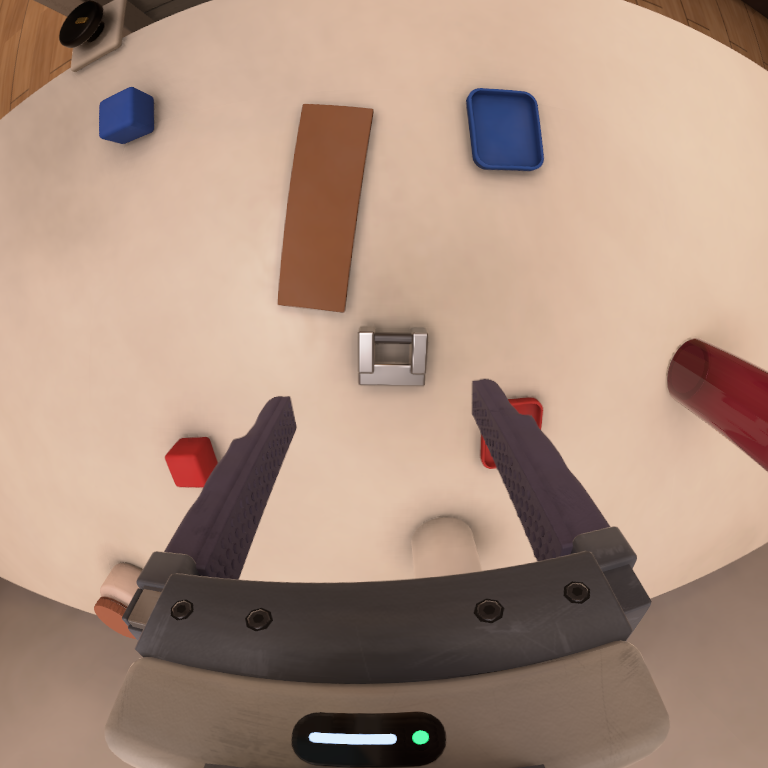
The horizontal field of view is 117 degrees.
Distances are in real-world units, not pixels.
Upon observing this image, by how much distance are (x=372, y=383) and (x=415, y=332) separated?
0.05 meters

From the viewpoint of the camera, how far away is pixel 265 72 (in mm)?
199

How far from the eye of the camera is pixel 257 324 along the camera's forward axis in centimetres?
27.4

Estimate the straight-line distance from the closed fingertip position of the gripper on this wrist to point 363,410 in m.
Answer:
0.14

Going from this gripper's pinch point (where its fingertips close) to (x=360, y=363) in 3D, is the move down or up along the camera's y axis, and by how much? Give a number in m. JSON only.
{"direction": "up", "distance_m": 0.024}

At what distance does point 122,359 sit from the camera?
28.3 cm

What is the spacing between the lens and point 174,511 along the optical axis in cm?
34.8

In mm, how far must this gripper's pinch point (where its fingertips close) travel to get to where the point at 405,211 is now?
151

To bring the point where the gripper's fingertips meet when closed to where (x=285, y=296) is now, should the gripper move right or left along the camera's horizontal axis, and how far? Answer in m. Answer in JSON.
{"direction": "left", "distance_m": 0.070}

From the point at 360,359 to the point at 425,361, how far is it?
1.83 inches

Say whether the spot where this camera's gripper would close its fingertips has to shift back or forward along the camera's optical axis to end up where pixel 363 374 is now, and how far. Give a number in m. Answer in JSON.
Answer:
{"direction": "forward", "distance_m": 0.107}

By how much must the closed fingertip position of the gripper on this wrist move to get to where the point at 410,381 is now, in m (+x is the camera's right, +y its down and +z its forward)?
(0.020, -0.011, 0.109)

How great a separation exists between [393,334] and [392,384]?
0.126 ft

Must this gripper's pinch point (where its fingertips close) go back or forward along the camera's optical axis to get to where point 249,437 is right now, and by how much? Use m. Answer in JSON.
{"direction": "back", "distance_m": 0.038}

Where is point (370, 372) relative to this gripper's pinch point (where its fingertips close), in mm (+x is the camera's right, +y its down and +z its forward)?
(-9, -18, 102)

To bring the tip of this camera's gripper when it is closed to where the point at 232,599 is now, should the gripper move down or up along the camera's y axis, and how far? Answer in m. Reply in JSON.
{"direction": "down", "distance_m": 0.028}

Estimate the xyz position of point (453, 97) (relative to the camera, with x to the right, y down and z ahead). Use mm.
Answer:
(49, -204, 210)

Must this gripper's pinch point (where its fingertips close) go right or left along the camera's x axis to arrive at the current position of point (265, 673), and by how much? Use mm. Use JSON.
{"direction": "left", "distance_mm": 16}

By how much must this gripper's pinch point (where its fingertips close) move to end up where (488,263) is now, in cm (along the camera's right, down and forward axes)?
(7.7, -9.7, 8.9)

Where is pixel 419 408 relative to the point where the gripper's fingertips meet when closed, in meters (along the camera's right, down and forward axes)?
(0.029, 0.010, 0.133)
